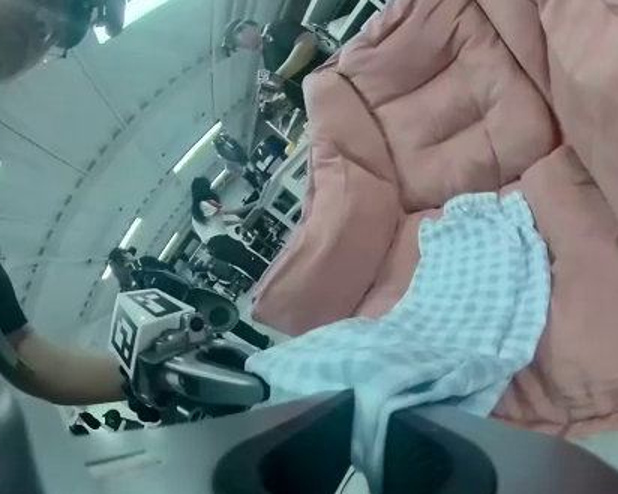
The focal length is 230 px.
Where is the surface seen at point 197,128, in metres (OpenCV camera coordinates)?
(-2.150, -2.219, 4.081)

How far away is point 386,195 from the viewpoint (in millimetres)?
482

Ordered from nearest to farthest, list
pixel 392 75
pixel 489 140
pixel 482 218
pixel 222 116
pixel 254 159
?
1. pixel 482 218
2. pixel 489 140
3. pixel 392 75
4. pixel 254 159
5. pixel 222 116

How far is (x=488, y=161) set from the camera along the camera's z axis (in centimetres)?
33.4

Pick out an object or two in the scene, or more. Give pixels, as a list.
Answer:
- checked cloth (480, 301)

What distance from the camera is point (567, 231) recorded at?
15.1cm

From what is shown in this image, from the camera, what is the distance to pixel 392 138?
19.92 inches

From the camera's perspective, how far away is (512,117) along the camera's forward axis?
0.271 meters

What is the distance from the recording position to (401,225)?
0.455 meters

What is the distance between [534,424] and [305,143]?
1.358m

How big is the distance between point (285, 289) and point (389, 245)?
0.704 ft

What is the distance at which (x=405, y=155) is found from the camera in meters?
0.484

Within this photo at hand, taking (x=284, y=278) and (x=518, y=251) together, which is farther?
(x=284, y=278)

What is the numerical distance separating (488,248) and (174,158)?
16.828ft

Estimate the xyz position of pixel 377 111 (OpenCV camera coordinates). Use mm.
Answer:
(157, -350, 528)

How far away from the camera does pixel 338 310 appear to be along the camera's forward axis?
0.356 meters

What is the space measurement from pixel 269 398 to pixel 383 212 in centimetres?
39.6

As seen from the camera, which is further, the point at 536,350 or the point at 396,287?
the point at 396,287
